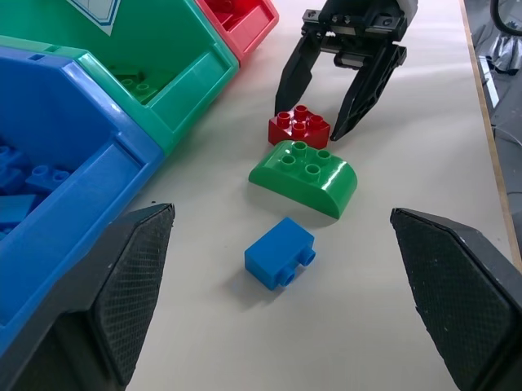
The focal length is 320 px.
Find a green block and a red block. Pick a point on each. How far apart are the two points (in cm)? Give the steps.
Green block: at (305, 174), depth ≈ 19.1 cm
Red block: at (298, 125), depth ≈ 22.9 cm
Offset across the image ≈ 3.7 cm
Depth offset = 22.9 − 19.1 = 3.8 cm
Total distance = √(offset across the image² + depth offset²) = √(3.7² + 3.8²) = 5.3 cm
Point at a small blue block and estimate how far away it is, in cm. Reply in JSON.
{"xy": [44, 179], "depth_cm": 19.6}
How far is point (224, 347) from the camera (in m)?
0.138
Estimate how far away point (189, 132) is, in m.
0.250
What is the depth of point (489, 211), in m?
0.185
